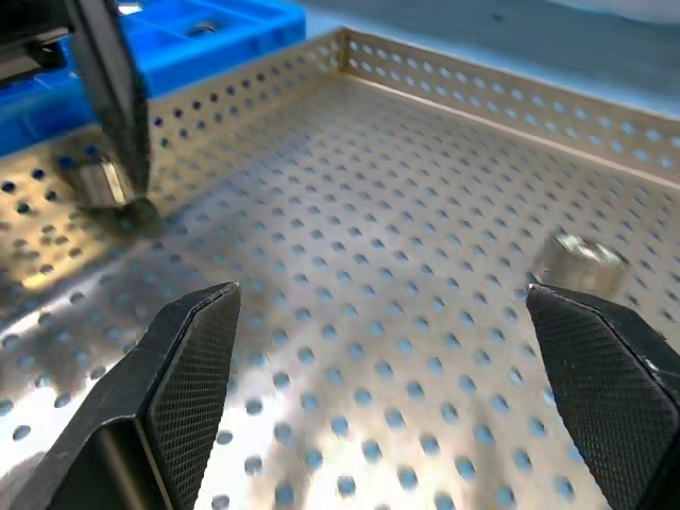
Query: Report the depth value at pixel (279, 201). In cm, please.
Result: ~24.7 cm
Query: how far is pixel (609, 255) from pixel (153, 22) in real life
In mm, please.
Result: ~415 mm
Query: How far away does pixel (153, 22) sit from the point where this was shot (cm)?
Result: ~38.1 cm
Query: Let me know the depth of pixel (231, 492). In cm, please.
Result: ~13.5 cm
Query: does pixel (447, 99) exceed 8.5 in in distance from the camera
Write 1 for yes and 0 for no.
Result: 1
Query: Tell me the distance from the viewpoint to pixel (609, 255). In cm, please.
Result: ~19.6 cm
